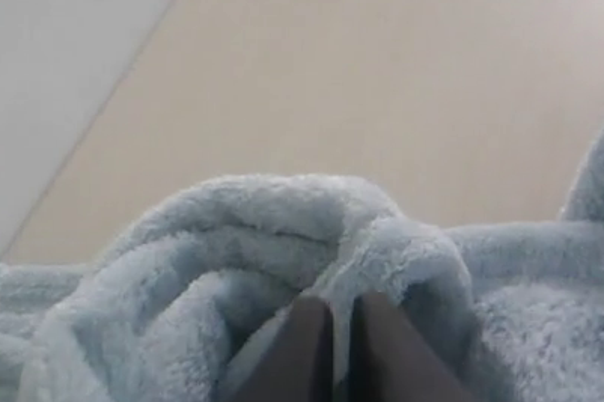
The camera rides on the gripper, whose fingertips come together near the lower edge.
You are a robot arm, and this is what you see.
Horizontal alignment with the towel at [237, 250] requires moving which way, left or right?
Left
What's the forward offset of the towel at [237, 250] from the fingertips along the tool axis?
Roughly 78 millimeters
